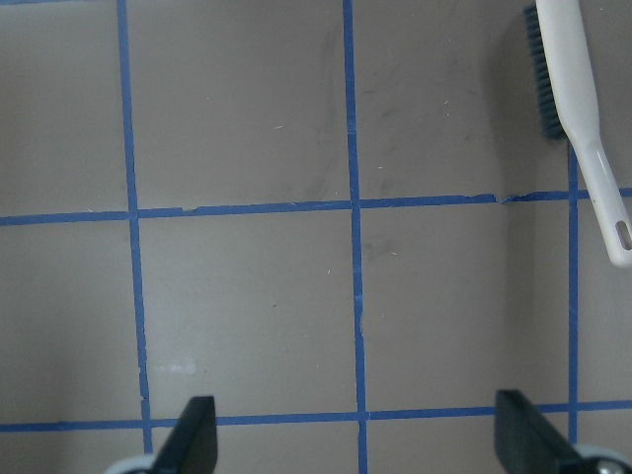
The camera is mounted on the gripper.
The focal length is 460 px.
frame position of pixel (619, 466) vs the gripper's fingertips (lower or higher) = Lower.
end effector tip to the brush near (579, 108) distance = 41.0 centimetres.
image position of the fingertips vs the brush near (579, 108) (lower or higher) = Lower.
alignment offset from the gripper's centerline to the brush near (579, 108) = Right 23.6 centimetres, then up 15.3 centimetres.
